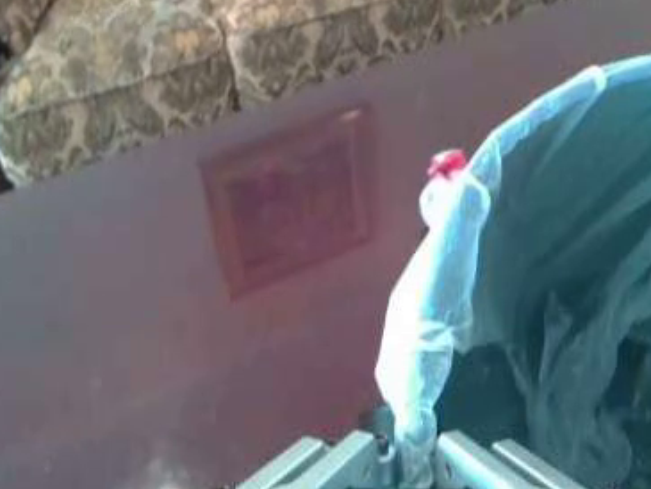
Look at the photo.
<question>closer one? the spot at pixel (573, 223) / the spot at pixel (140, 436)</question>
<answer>spot at pixel (573, 223)</answer>
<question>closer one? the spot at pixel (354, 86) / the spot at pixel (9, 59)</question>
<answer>spot at pixel (354, 86)</answer>
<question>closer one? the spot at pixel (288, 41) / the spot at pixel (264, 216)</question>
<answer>spot at pixel (264, 216)</answer>
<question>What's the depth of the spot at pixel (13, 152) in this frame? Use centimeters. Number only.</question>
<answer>132.8</answer>
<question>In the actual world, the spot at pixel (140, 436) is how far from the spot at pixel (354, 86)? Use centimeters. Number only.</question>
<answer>60.5</answer>
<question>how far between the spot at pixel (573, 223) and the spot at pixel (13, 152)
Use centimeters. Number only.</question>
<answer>134.7</answer>
